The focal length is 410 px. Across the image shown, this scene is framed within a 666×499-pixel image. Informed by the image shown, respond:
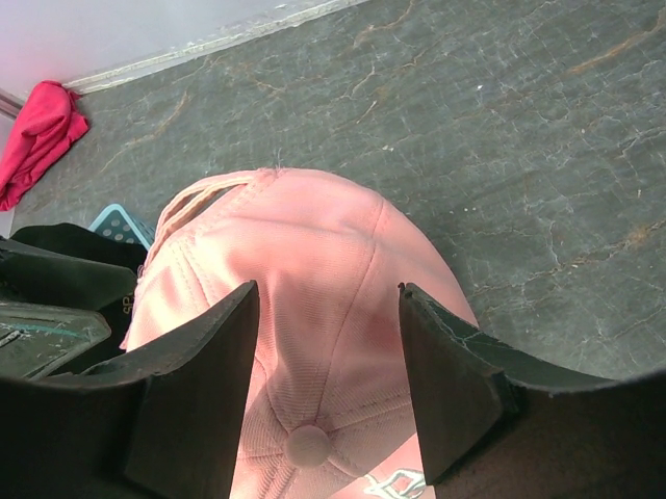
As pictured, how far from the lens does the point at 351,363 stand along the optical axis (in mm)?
149

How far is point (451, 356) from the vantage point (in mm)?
86

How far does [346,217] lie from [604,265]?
259 millimetres

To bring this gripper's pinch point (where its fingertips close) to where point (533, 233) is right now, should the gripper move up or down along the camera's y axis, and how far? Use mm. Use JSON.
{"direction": "up", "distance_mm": 32}

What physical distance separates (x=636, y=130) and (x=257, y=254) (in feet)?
1.17

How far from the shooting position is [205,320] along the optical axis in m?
0.10

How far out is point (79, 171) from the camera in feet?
2.05

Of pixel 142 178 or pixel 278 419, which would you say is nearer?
pixel 278 419

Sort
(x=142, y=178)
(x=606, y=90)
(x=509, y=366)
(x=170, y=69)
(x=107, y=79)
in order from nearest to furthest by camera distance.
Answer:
1. (x=509, y=366)
2. (x=606, y=90)
3. (x=142, y=178)
4. (x=170, y=69)
5. (x=107, y=79)

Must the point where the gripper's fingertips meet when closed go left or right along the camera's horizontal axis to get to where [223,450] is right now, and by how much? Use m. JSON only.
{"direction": "left", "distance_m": 0.026}

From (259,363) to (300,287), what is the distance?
0.03 meters

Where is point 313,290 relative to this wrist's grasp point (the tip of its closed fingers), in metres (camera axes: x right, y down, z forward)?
(-0.006, -0.002, 0.007)

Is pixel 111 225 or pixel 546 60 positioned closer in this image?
pixel 546 60

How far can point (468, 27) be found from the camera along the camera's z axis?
0.43 meters

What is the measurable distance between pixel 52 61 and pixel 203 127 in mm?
317

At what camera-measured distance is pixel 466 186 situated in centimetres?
38.7

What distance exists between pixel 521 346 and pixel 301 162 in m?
0.30

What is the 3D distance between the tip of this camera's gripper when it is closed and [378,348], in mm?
28

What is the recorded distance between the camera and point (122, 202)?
0.57 m

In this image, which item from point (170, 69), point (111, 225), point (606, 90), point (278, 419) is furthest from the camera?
point (170, 69)

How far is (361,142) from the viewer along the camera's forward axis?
1.457 ft

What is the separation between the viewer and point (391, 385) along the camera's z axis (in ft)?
0.49

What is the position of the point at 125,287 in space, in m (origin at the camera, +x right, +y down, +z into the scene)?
(-0.127, 0.022, 0.247)

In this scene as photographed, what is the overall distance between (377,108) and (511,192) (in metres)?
0.17

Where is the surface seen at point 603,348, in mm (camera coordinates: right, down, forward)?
(209, 76, 312)

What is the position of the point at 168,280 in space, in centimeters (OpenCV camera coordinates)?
(-7.0, 1.3, 17.3)

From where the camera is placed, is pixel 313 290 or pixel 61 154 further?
pixel 61 154
